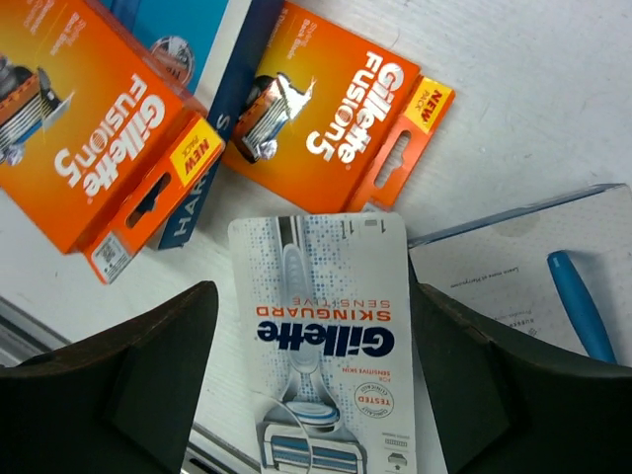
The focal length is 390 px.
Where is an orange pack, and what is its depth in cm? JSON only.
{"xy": [334, 99], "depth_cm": 21.8}
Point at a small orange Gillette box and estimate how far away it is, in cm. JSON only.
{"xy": [106, 145], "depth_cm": 18.2}
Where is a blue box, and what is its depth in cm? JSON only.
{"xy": [211, 41], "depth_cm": 19.0}
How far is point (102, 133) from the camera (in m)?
0.182
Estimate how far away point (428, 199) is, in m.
0.237
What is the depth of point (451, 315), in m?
0.104
